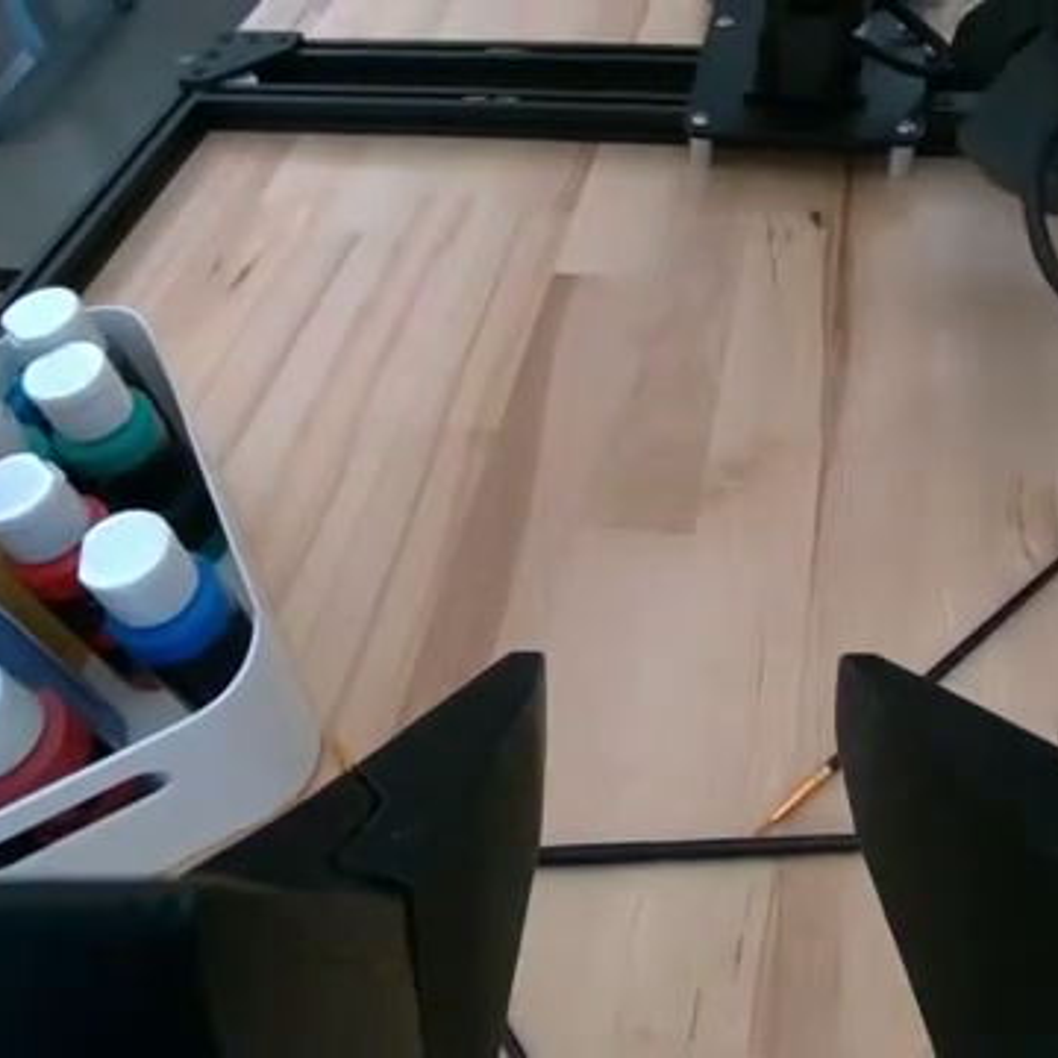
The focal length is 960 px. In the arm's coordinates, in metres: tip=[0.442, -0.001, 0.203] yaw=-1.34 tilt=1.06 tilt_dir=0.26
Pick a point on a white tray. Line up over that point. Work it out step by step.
White tray: pixel (221, 733)
Where the gripper would land: below the image
Error right in the image ≈ -0.131 m
Error up in the image ≈ 0.078 m
Image right, in the arm's axes = (cos(yaw), sin(yaw)) = (cos(-1.34), sin(-1.34)) = (0.229, -0.973)
Image up, in the arm's axes = (-sin(yaw), cos(yaw)) = (0.973, 0.229)
Move = error right · image right + error up · image up = -0.131 · (0.229, -0.973) + 0.078 · (0.973, 0.229) = (0.046, 0.145) m
Target = tip + move = (0.442, -0.001) + (0.046, 0.145) = (0.488, 0.144) m
Distance to move = √(0.046² + 0.145²) = 0.152 m
Lined up before moving (within 0.02 m)? 0.152 ≥ 0.02, so no
